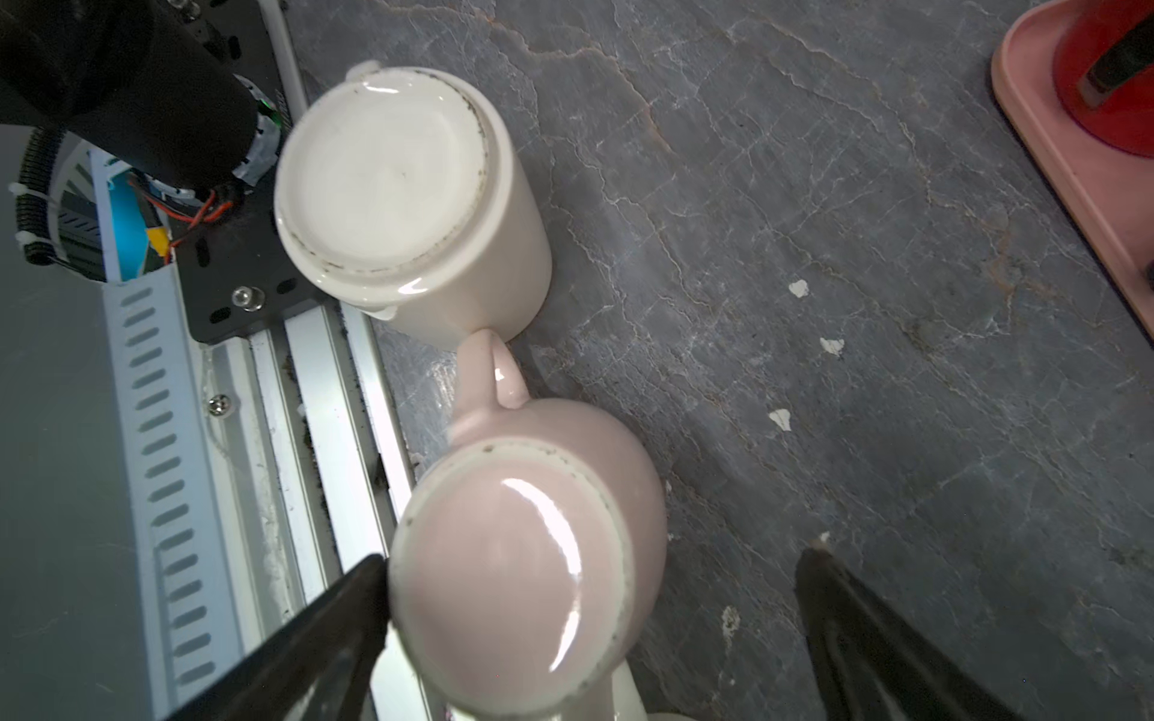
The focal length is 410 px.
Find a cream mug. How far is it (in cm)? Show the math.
Position in the image: (410, 229)
Endpoints: (367, 313), (480, 93)
Size in the image = √((480 - 367)² + (313 - 93)²) = 247 px
Physical size ≈ 7.9 cm
Depth = focal length · physical size / size in the image = 410 · 7.9 / 247 = 13.1 cm
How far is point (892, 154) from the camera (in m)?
0.208
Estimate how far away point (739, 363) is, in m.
0.193
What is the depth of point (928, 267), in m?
0.196
